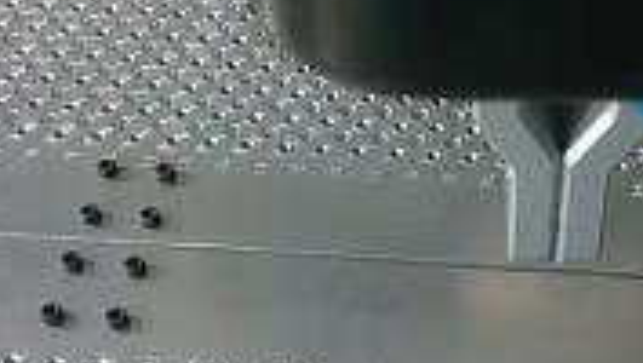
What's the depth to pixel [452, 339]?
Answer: about 511 mm
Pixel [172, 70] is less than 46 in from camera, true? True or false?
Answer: true
